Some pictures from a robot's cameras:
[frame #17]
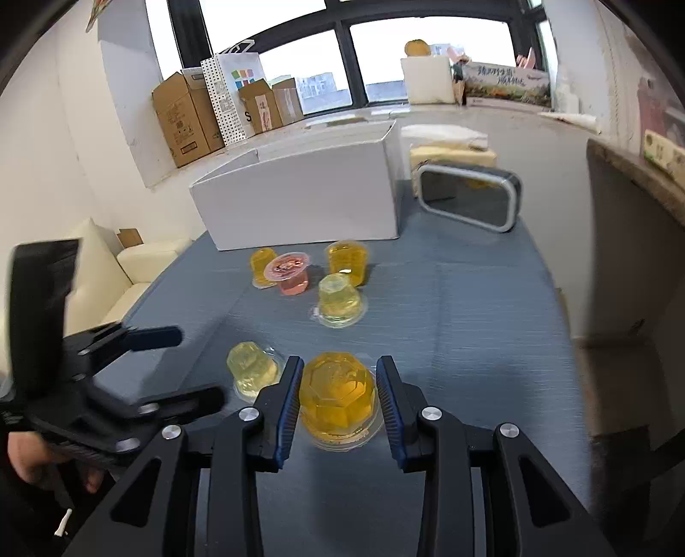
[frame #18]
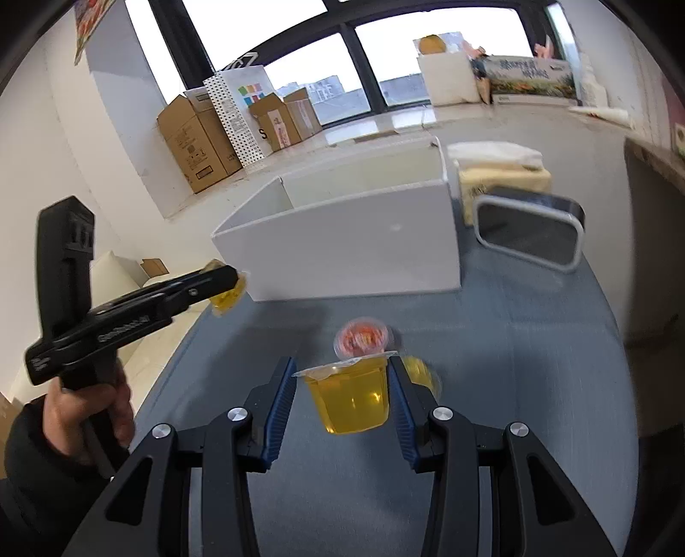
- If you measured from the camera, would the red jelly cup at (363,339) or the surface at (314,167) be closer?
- the red jelly cup at (363,339)
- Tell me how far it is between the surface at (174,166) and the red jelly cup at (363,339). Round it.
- 105cm
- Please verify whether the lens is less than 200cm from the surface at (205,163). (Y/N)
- Y
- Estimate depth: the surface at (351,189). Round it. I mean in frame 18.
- 42cm
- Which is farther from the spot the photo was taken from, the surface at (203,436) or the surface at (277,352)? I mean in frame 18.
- the surface at (277,352)
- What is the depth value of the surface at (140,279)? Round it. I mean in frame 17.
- 103cm
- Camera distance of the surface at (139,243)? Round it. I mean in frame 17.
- 100cm
